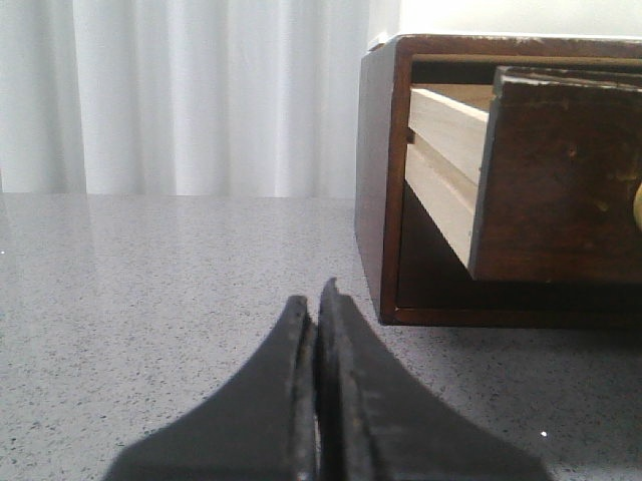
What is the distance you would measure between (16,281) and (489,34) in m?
0.45

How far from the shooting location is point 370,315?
15.57 inches

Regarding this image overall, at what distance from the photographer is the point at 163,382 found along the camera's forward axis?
306 mm

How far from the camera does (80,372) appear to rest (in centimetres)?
31.5

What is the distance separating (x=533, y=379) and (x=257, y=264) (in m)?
0.28

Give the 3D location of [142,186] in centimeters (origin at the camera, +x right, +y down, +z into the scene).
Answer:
(-29.2, -5.1, 80.7)

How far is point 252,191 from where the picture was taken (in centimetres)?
81.3

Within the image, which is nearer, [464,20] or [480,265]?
[480,265]

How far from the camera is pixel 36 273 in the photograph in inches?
18.91

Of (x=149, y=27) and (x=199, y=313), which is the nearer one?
(x=199, y=313)

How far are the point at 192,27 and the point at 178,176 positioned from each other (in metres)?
0.23

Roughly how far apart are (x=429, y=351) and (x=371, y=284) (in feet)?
0.32

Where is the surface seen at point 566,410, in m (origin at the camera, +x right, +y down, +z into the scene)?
(0.140, 0.110, 0.284)

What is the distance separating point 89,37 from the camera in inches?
28.69

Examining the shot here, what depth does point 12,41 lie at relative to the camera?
2.410 ft

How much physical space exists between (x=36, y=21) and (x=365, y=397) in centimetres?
84.9

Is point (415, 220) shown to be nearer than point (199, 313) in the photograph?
Yes

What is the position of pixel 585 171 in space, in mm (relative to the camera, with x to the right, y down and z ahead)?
(94, -17, 178)

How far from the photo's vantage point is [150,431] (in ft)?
0.86

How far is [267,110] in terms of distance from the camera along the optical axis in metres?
0.77

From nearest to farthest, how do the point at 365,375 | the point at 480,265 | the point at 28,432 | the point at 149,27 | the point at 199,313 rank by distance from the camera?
the point at 365,375
the point at 480,265
the point at 28,432
the point at 199,313
the point at 149,27

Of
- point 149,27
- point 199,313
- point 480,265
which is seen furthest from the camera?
point 149,27

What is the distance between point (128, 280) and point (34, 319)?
0.09m
